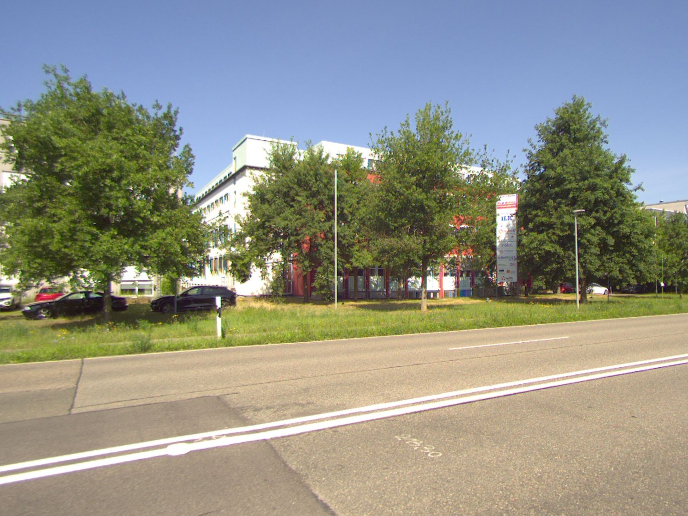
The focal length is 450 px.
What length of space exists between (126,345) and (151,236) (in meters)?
7.45

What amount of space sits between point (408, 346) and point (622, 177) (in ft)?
94.4

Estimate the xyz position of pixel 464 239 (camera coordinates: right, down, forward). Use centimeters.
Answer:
(599, -89, 2227)

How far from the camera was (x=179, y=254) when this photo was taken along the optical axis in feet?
58.8

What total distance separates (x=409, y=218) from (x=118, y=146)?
43.3 ft

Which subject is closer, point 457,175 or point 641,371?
point 641,371

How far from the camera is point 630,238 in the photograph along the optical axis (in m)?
28.7

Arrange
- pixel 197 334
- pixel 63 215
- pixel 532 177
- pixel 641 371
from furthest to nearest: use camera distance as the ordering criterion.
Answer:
pixel 532 177 > pixel 63 215 > pixel 197 334 > pixel 641 371

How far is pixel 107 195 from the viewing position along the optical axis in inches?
605

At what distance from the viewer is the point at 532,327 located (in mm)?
12790

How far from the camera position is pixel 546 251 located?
3021cm

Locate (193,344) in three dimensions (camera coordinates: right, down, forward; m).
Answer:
(-3.33, 1.86, 10.30)

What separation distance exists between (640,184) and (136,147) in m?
31.7

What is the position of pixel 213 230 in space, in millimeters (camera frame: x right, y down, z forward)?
(-6322, -1292, 22665)

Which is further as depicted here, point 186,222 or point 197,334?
point 186,222

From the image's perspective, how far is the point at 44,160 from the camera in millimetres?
17567

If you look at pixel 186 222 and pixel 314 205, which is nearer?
pixel 186 222

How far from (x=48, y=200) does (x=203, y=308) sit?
442 inches

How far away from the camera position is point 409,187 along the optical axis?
2165cm

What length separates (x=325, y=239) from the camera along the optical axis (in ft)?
113

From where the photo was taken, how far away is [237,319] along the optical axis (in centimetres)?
1640

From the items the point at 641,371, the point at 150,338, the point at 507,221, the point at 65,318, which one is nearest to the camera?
the point at 641,371

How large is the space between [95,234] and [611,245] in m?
30.3
